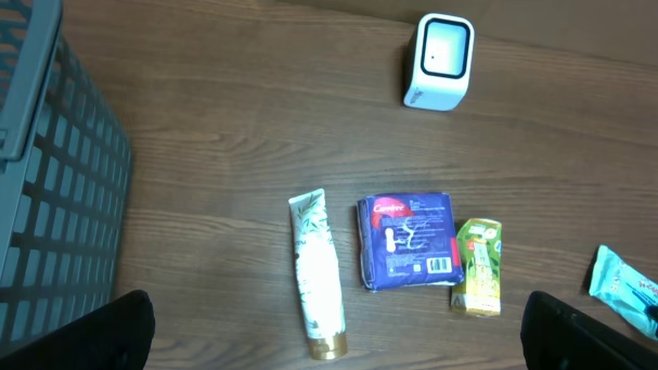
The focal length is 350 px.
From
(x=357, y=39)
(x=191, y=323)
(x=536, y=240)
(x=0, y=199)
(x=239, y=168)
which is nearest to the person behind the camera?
(x=0, y=199)

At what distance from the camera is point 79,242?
32.9cm

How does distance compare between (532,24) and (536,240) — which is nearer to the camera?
(536,240)

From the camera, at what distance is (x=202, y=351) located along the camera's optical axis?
0.448 metres

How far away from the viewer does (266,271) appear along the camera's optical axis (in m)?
0.483

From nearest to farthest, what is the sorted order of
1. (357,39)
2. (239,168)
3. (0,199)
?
(0,199)
(239,168)
(357,39)

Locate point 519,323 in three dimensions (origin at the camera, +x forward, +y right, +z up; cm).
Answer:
(8.7, 4.8, -3.5)

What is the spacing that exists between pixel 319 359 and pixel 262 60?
445mm

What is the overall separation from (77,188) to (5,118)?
0.388 ft

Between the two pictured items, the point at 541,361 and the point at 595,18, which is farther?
the point at 595,18

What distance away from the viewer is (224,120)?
1.739ft

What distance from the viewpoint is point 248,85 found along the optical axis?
0.550 metres

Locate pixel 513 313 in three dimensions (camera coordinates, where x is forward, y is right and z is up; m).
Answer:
(0.515, 0.274, -0.190)

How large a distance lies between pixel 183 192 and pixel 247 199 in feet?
0.291

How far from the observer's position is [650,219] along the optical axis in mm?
588

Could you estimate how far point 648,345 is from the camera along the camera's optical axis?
52.7cm

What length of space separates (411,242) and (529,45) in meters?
0.465

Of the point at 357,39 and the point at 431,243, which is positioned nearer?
the point at 431,243

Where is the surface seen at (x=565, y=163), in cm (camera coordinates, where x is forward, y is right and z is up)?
(59.3, 40.4, 3.7)

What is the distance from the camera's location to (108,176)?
0.395 metres

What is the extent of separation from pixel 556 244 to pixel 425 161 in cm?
24.9

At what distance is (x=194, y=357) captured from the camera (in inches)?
17.53

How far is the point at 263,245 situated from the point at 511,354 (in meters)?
0.388
